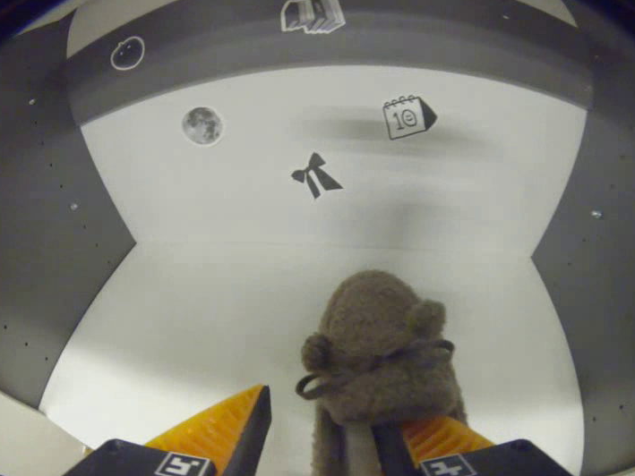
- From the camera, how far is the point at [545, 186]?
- Somewhere near 20.4 centimeters.
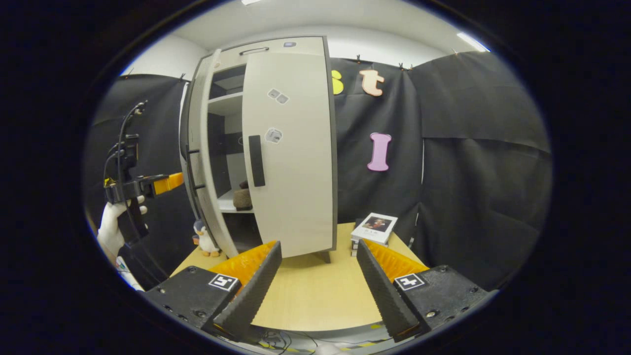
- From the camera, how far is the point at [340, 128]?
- Somewhere near 99.0 centimeters.
